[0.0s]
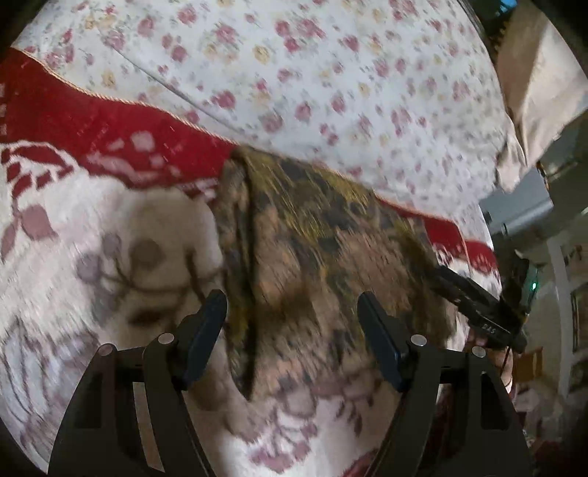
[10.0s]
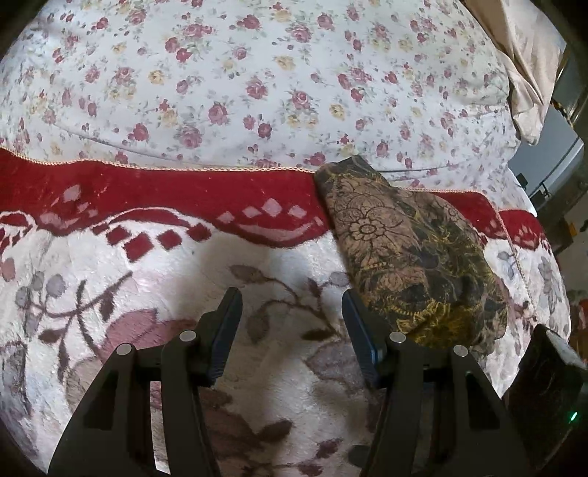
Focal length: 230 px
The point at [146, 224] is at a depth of 19.4 cm.
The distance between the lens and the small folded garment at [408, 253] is 19.7 cm.
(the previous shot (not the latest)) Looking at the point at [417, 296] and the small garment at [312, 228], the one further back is the point at [417, 296].
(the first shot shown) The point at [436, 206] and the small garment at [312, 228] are 52.7 cm apart.
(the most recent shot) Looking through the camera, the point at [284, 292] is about 19.1 cm away.
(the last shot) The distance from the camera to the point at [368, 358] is 7.3 cm.
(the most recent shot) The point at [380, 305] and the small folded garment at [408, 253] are 6.2 cm apart.
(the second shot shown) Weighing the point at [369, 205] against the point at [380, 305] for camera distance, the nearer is the point at [380, 305].
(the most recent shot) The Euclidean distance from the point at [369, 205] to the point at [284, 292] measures 13.6 cm.
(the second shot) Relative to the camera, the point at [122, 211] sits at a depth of 19.6 cm.
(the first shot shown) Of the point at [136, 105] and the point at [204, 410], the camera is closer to the point at [204, 410].
